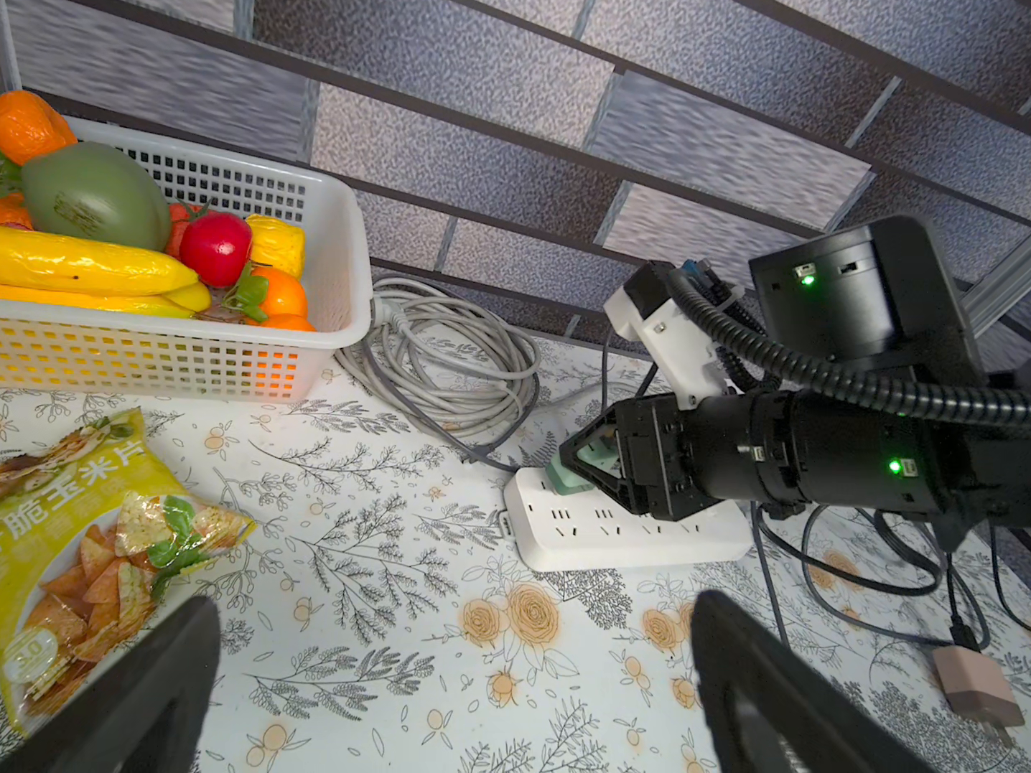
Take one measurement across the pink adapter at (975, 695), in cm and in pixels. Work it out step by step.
Actual size ≈ 5.0 cm
Edge pixels: (952, 707), (1006, 679)
Apparent size = √((1006 - 952)² + (707 - 679)²) = 61 px
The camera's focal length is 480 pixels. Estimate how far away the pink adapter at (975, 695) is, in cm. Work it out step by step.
Depth = focal length × actual size / apparent size = 480 × 5.0 / 61 = 39.3 cm
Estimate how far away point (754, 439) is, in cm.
25.3
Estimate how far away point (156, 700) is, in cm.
7.9
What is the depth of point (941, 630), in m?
0.462
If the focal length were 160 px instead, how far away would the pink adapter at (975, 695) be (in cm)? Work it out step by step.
Depth = focal length × actual size / apparent size = 160 × 5.0 / 61 = 13.1 cm
